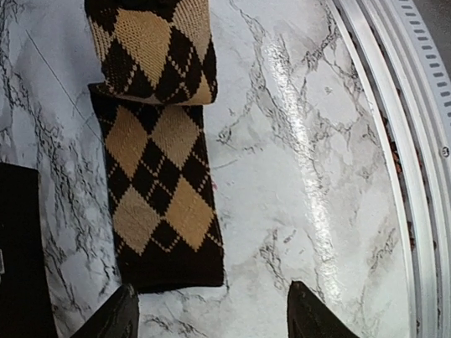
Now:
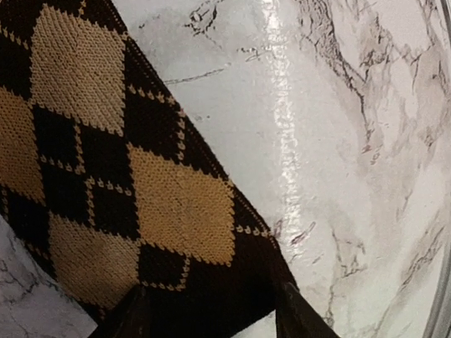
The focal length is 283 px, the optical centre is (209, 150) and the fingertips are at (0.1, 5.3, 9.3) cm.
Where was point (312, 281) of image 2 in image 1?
[301, 265]
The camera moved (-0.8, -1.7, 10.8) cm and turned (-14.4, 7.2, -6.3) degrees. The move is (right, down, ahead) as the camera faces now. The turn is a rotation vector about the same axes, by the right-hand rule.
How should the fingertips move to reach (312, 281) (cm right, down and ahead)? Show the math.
Same point in image 1: (301, 265)
Lens distortion: large, but it mostly cancels out here
With the camera's turn undone = (301, 265) rotated by (14.4, -7.2, 6.3) degrees = (250, 193)
Shift in y = 193 - 281 = -88 px
Pixels from centre = 193 - 150 = 43 px
Depth = (focal length * move down - pixels from centre * move ahead) / shift = (283 * (-1.7) - 43 * 10.8) / (-88) = (-481.1 - 464.4) / (-88) = -945.5 / (-88) = 10.7 cm
Right of the camera ≈ 4.4 cm
Down from the camera ≈ 5.6 cm
From the fingertips = (right, down, depth) - fingertips = (4.4, 5.6, 10.7) - (0.1, 5.3, 9.3) = (4.3, 0.3, 1.4) cm
Would the fingertips close on that exact spot? maybe
